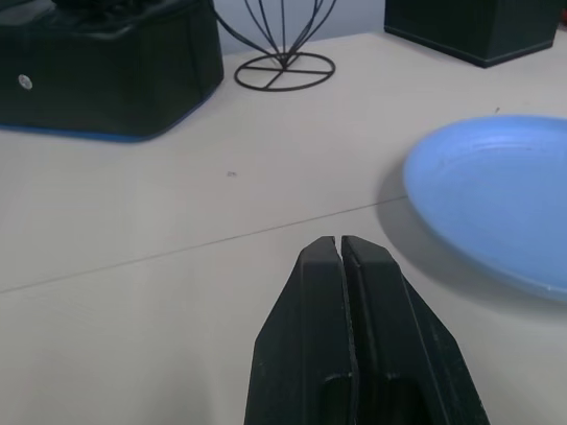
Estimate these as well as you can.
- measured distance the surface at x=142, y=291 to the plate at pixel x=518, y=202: 9.9 inches
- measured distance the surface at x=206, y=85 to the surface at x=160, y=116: 3.3 inches
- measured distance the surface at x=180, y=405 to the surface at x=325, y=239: 5.6 inches
